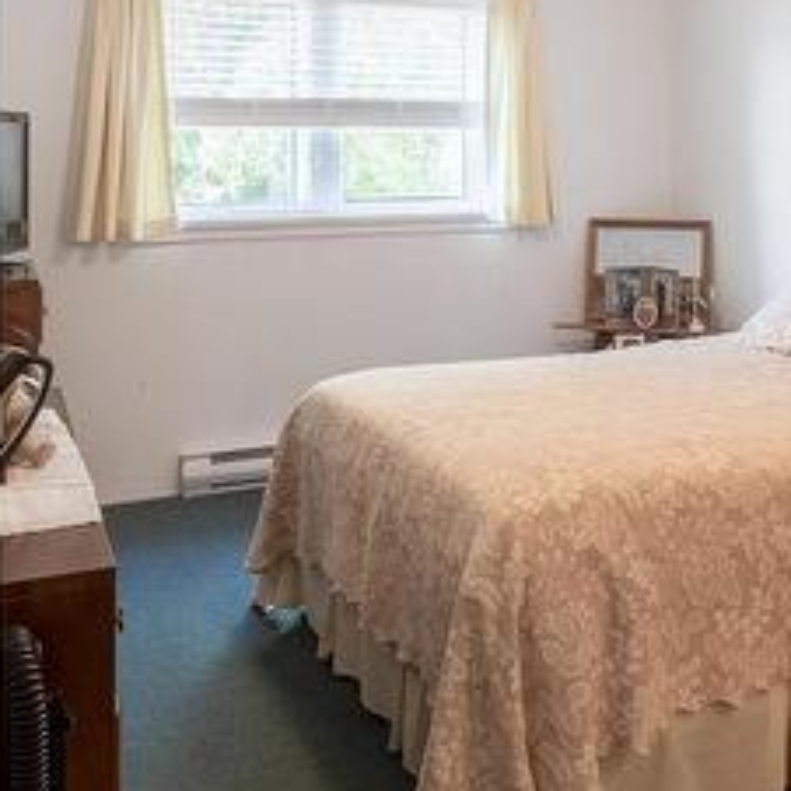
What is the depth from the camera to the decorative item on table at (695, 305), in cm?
537.9
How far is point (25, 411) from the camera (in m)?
1.908
